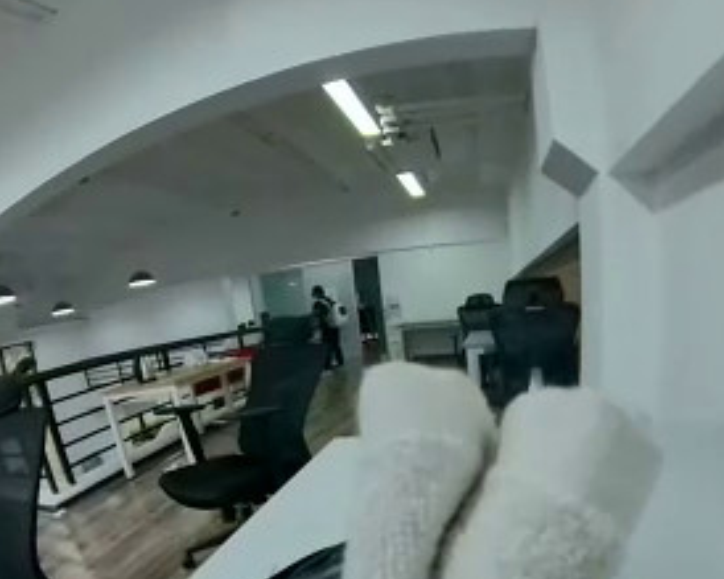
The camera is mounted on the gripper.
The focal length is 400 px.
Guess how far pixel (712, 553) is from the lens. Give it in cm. around 27.2 cm
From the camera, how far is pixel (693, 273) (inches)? around 37.9 in
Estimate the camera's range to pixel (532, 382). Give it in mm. around 2115 mm
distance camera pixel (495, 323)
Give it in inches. around 86.1 in
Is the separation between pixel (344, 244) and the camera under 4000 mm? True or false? false
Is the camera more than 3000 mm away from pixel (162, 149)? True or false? true
